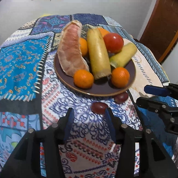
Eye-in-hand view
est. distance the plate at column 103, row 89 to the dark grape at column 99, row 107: 0.037 m.
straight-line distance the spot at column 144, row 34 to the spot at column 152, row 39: 0.258 m.
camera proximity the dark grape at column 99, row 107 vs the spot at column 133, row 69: The dark grape at column 99, row 107.
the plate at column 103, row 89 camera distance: 0.149 m.
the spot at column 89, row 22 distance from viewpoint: 0.345 m.
